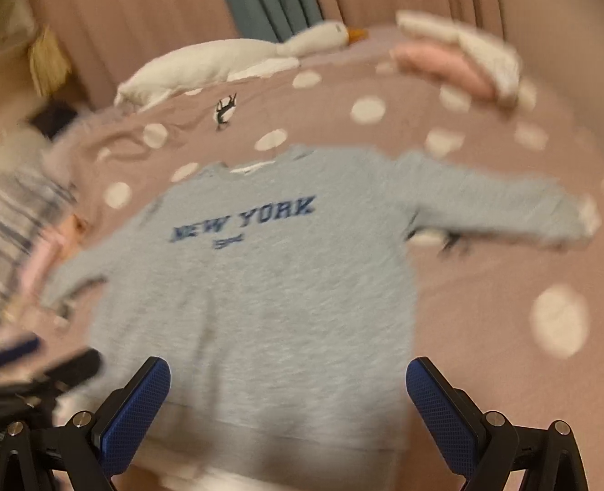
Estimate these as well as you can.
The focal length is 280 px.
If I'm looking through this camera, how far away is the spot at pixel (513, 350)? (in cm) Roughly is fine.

roughly 17 centimetres

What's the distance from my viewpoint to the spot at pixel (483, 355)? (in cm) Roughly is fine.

roughly 18 centimetres

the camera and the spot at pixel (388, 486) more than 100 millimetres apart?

yes

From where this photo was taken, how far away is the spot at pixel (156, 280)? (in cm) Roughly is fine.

roughly 34 centimetres

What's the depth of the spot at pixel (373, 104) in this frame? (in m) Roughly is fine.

roughly 0.49 metres

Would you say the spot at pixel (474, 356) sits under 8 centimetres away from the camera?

no

